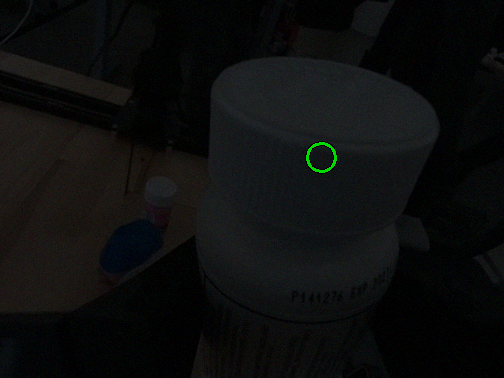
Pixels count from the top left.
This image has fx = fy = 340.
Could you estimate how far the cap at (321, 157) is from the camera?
~5.6 cm
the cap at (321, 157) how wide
~4.0 cm
